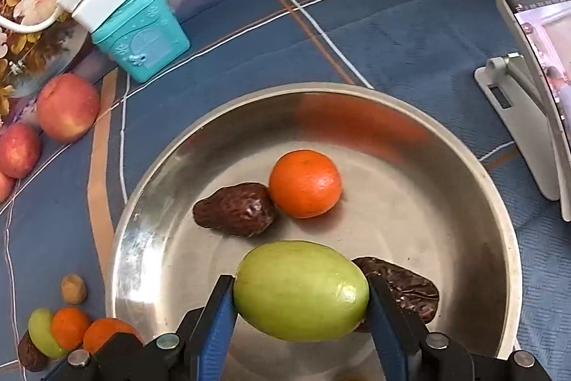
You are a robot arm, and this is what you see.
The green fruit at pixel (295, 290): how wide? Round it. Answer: about 0.05m
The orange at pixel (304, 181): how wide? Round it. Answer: about 0.04m
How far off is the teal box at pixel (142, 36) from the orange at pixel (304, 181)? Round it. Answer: about 0.22m
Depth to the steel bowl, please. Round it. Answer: about 0.16m
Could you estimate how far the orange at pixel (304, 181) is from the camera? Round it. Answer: about 0.16m
